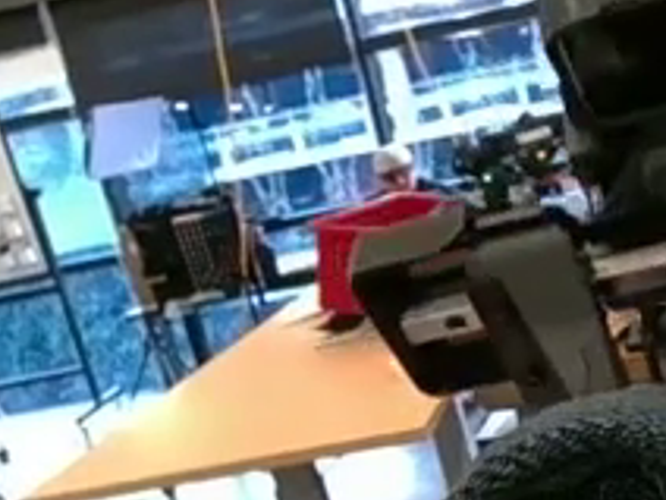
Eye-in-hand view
* **3D distance between the point at 617,177 and the point at 538,363:** 51 mm
* **the point at 629,105 → the point at 617,275 length:** 42 mm
* **viewer distance to the point at 548,309:** 247 mm
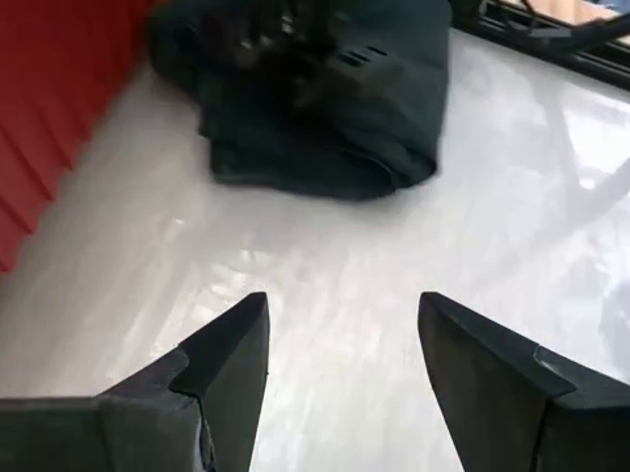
* **3D distance between the point at 399,357 and the point at 341,234:** 126 mm
* **the point at 295,302 → the point at 188,348 length:** 297 mm
* **viewer distance to the point at 523,130:** 537 mm
